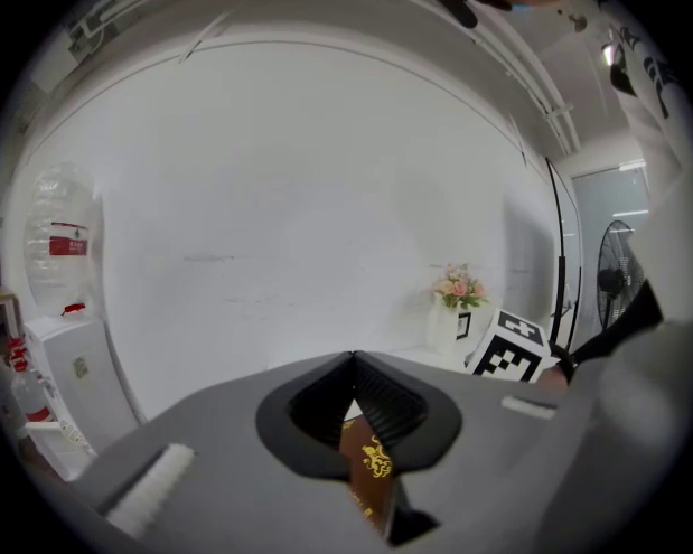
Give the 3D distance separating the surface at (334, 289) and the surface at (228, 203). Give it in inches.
16 in
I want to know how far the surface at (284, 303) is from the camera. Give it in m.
The depth is 0.46 m.
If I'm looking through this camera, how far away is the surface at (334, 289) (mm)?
490 mm.
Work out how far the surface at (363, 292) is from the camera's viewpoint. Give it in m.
Looks like 0.52 m.
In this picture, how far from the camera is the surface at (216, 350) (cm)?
Roughly 40 cm.
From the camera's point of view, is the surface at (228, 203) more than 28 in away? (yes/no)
No
